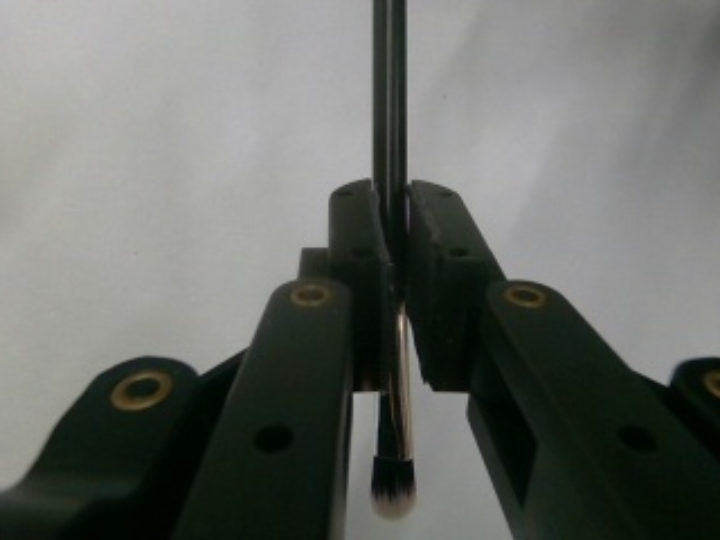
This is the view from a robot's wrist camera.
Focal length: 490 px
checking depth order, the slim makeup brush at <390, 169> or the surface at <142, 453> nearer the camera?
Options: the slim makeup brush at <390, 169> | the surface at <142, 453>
the surface at <142, 453>
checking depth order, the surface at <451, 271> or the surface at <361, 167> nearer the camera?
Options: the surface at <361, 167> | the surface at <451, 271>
the surface at <451, 271>
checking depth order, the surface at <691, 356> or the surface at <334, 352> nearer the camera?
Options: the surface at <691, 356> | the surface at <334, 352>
the surface at <334, 352>
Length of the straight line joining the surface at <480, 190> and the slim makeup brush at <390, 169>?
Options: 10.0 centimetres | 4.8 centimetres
10.0 centimetres
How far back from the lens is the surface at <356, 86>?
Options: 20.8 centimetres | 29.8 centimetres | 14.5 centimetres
20.8 centimetres
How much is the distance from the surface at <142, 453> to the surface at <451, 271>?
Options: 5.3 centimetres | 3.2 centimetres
5.3 centimetres
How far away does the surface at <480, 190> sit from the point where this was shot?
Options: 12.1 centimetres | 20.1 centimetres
20.1 centimetres
